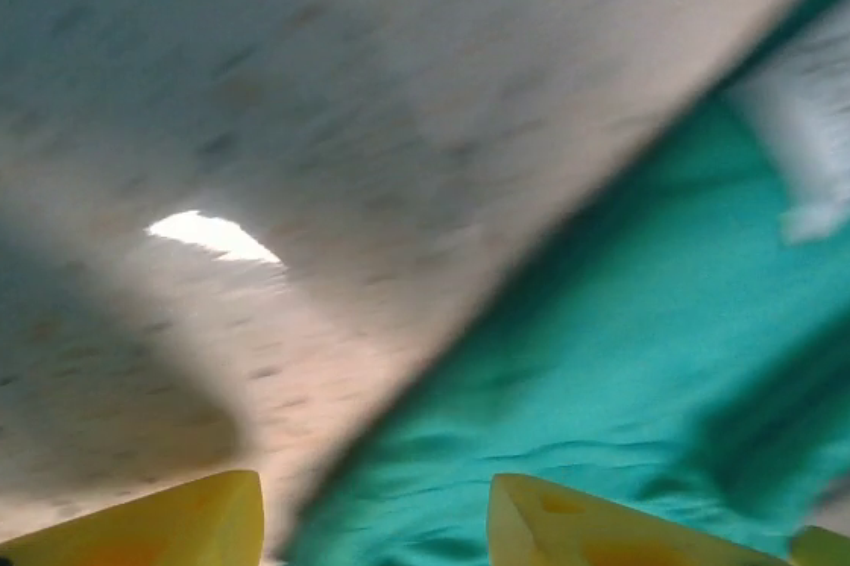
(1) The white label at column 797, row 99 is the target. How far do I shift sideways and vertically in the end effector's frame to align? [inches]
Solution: right by 2.4 inches / up by 2.3 inches
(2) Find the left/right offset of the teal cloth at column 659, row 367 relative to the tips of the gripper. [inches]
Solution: right by 2.2 inches
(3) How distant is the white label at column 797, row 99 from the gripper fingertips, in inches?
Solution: 3.5 inches
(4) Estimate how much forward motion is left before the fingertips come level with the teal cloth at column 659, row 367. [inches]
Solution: 1.2 inches
